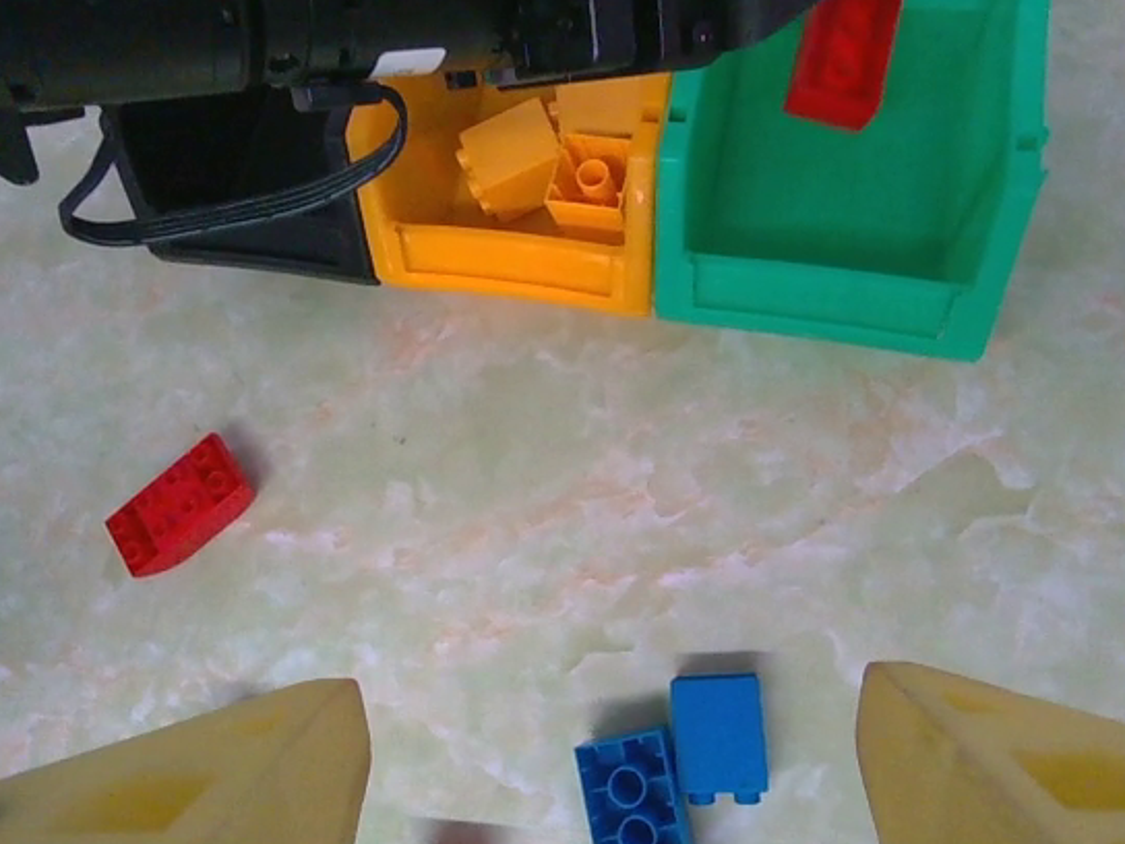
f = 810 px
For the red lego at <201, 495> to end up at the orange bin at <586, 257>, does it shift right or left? right
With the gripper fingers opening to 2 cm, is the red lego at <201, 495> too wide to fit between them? yep
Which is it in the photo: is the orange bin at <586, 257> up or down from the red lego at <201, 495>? up
